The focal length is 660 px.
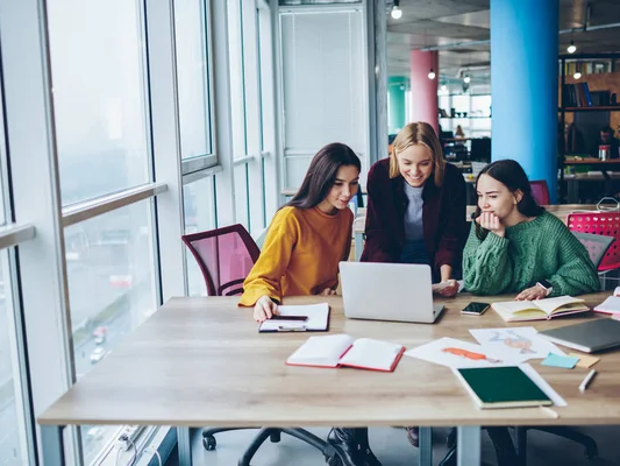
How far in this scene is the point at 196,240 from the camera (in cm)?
302

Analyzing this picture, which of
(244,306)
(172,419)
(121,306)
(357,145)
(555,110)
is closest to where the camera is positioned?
(172,419)

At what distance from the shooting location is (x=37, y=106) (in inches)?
81.0

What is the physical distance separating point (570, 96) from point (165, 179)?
18.6 feet

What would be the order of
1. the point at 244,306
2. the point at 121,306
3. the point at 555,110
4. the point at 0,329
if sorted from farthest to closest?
the point at 555,110 → the point at 121,306 → the point at 244,306 → the point at 0,329

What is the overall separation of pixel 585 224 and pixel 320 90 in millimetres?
4153

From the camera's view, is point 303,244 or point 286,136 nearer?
point 303,244

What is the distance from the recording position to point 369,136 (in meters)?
7.59

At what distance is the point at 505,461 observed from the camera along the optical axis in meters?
2.54

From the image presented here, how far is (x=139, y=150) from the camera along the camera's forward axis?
11.5 feet

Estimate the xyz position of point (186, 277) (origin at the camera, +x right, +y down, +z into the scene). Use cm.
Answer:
(-68, 25, 367)

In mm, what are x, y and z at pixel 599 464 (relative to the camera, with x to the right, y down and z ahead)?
(1268, 1011, 2883)

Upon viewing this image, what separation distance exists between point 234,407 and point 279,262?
113 cm

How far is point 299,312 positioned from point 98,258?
0.95 meters

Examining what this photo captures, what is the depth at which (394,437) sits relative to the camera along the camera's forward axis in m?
3.19

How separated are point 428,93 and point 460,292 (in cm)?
1474

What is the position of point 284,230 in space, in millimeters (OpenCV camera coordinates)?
(-108, -12, 2813)

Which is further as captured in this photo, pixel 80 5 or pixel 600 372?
pixel 80 5

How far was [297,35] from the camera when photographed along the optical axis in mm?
7555

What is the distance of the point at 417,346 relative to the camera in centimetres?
209

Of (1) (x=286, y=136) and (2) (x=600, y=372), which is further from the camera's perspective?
(1) (x=286, y=136)

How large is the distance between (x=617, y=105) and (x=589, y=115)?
101 cm

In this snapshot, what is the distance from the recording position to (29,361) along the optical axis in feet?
7.14
